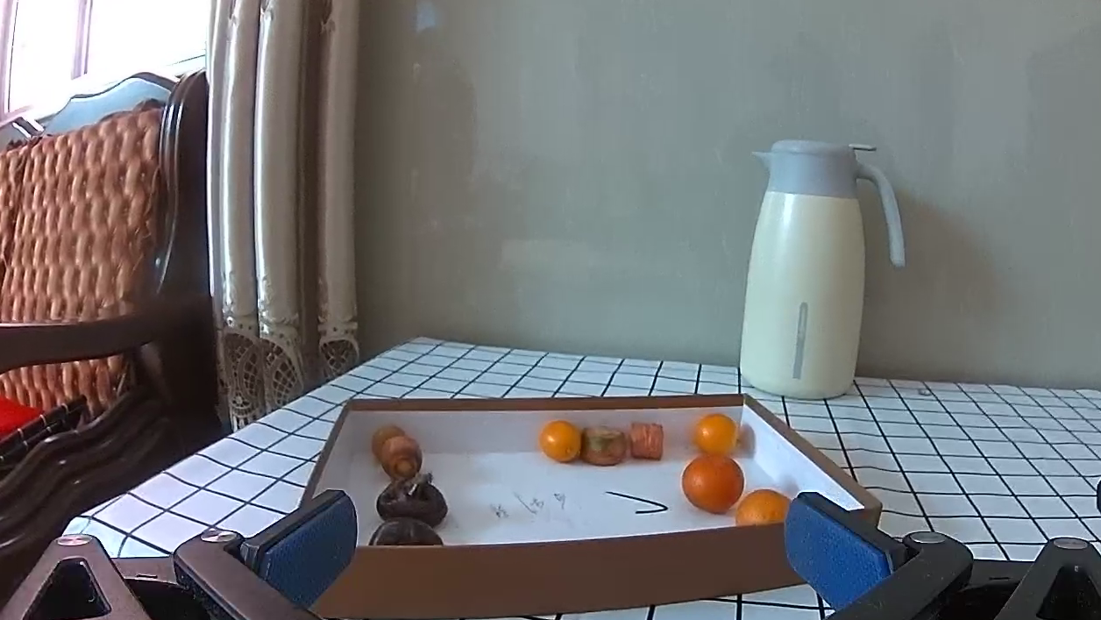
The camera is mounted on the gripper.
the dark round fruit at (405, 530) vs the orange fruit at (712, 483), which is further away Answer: The orange fruit is the more distant one.
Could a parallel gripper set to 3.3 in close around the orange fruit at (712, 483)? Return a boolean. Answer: true
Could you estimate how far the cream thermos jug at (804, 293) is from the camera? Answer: Close to 65 cm.
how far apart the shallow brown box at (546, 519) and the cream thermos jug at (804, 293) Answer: approx 38 cm
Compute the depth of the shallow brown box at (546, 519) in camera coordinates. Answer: It's roughly 43 cm from the lens.
